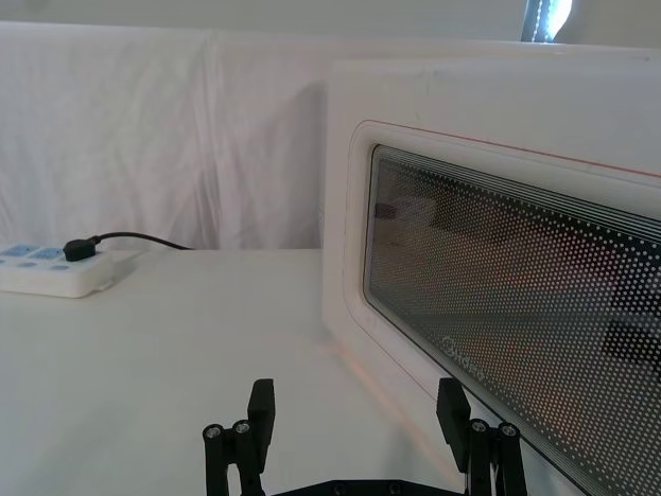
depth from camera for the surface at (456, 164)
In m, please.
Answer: In camera coordinates, the surface at (456, 164) has a depth of 0.225 meters.
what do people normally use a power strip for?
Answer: It's for powering several electrical devices from one wall outlet.
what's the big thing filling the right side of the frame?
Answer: It's a white microwave with a dotted mesh window.
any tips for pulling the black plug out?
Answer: Grip the plug body, don't yank the cord.
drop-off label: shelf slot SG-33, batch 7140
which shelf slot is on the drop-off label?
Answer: Slot SG-33
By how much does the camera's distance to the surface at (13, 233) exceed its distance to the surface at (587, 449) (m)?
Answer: The extra depth of the surface at (13, 233) over the surface at (587, 449) is 0.465 meters.
